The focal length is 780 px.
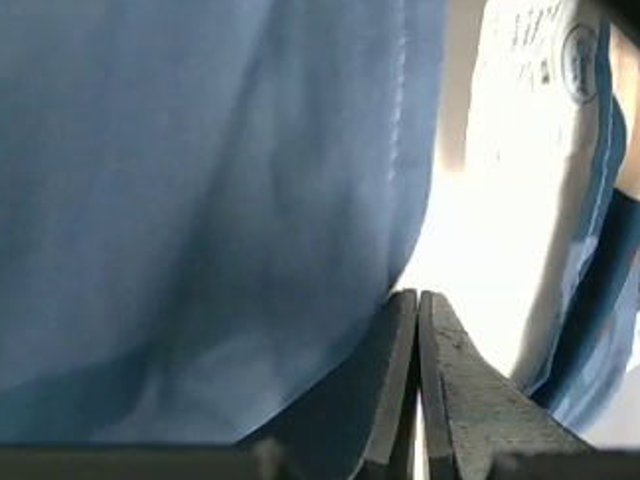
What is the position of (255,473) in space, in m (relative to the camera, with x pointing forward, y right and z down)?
(0.035, -0.003, 0.010)

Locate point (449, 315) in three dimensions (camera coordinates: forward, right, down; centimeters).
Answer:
(12.6, 2.1, 1.2)

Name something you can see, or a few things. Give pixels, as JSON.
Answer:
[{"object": "pillowcase hem", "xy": [384, 28]}]

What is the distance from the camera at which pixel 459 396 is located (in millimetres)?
91

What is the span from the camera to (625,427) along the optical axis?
0.488 meters

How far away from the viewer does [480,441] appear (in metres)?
0.077

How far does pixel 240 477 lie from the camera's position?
0.113 feet

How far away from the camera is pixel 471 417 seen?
0.084 m

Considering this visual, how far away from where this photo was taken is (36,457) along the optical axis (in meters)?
0.036

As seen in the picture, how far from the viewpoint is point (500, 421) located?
8.3 cm

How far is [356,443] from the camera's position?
0.078 m
